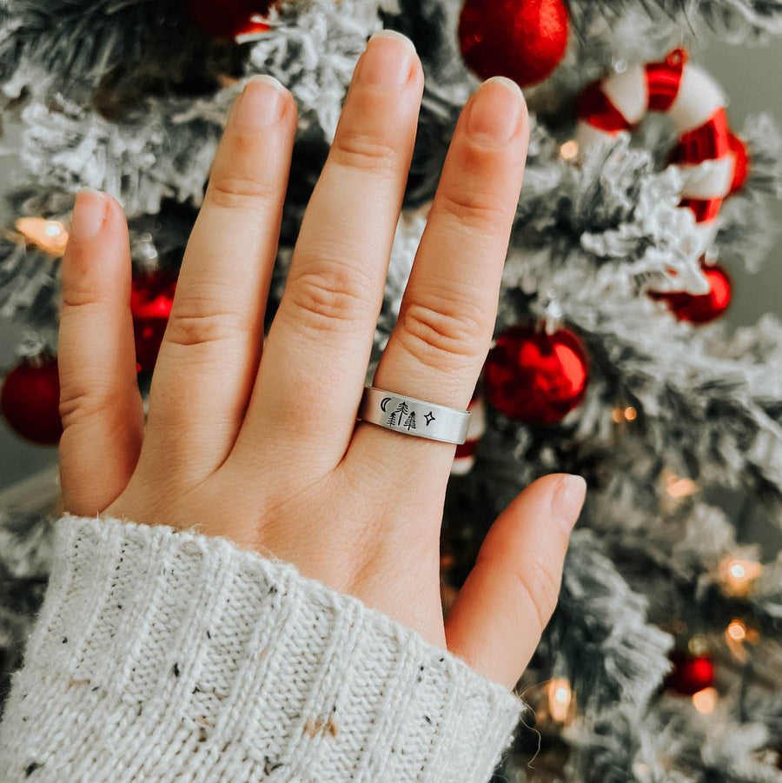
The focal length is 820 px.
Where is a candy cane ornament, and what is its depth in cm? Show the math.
Location: (686, 118)
Edges: (617, 73), (730, 191)
Size in the image = √((730 − 617)² + (191 − 73)²) = 163 px
Actual size ≈ 4.3 cm
Depth = focal length × actual size ÷ size in the image = 820 × 4.3 ÷ 163 = 21.6 cm
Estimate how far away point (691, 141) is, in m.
0.219
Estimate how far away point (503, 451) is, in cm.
27.2
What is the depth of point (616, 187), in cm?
18.9
